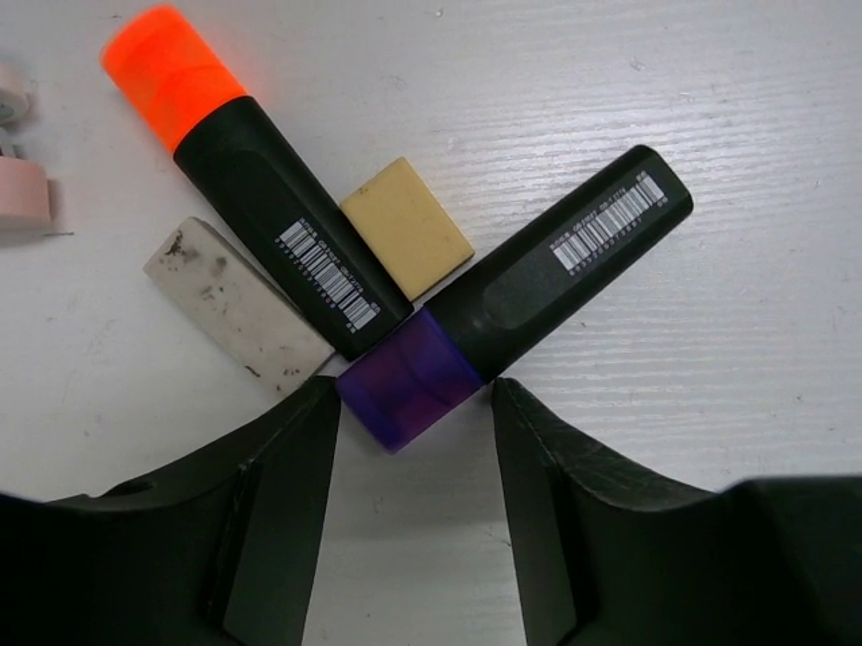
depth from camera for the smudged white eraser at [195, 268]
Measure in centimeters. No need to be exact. 14 centimeters
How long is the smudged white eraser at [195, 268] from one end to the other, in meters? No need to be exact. 0.05 meters
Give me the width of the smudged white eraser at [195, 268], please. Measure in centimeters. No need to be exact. 2 centimeters
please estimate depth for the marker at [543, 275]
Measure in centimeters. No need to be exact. 13 centimeters
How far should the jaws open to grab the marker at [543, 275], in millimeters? 25 millimeters
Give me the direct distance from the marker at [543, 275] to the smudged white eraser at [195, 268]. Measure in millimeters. 92 millimeters
